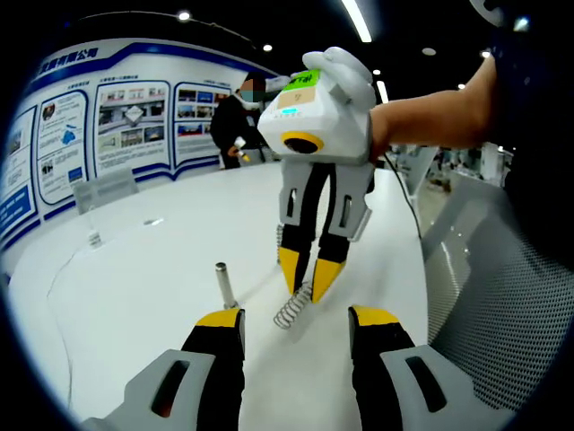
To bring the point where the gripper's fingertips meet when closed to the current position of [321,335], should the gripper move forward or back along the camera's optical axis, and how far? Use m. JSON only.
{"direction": "forward", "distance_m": 0.045}

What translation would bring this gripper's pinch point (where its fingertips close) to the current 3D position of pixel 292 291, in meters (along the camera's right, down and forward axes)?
(-0.004, 0.008, 0.056)

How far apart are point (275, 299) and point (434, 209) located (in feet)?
11.484

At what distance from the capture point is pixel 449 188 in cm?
387.6

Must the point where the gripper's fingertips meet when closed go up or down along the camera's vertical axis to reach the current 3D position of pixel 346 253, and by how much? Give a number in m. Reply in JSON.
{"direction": "up", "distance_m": 0.031}

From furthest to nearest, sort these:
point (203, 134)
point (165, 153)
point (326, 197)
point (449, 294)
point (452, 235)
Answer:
1. point (203, 134)
2. point (165, 153)
3. point (326, 197)
4. point (452, 235)
5. point (449, 294)

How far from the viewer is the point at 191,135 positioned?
1996mm

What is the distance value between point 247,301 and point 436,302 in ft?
0.867

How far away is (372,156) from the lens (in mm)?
150

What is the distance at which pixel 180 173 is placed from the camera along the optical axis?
2030 millimetres

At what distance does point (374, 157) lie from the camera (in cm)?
15.2

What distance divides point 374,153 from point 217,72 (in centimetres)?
294.4

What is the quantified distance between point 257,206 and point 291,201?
358 millimetres

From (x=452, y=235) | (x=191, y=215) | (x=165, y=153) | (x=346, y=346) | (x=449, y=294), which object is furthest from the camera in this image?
(x=165, y=153)

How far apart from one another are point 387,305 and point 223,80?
10.069 feet

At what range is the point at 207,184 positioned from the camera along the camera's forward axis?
820mm

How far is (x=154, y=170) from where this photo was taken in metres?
1.699

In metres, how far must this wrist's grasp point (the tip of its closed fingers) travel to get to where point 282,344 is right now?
0.068

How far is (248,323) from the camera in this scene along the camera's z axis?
0.172 meters

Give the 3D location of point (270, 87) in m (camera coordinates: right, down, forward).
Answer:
(-0.337, -1.983, 2.325)

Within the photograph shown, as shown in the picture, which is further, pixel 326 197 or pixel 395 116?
pixel 326 197

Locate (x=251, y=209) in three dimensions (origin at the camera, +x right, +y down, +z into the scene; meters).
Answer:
(-0.108, -0.029, 0.488)

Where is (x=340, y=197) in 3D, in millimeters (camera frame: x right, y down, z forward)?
(38, -19, 150)

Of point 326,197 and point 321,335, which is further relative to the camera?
point 326,197

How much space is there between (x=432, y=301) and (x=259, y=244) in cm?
30.1

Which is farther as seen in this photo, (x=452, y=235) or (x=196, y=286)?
(x=452, y=235)

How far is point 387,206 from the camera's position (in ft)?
1.750
